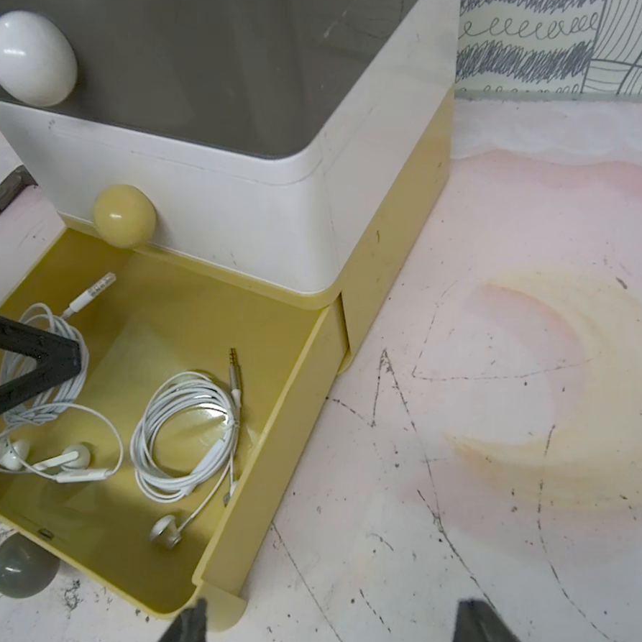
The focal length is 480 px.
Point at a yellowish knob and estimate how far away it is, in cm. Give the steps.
Pixel: (126, 214)
Endpoints: (93, 216), (156, 216)
Size in pixels = 156 - 93 = 63 px
Real size ≈ 2.9 cm
Distance = focal length × real size / size in pixels = 480 × 2.9 / 63 = 22.1 cm
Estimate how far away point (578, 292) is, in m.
0.31
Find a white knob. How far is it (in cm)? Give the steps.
Pixel: (30, 55)
Endpoints: (2, 87), (59, 30)
Size in pixels = √((59 - 2)² + (87 - 30)²) = 81 px
Real size ≈ 2.8 cm
Distance = focal length × real size / size in pixels = 480 × 2.8 / 81 = 16.6 cm
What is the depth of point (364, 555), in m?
0.24
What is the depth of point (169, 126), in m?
0.19
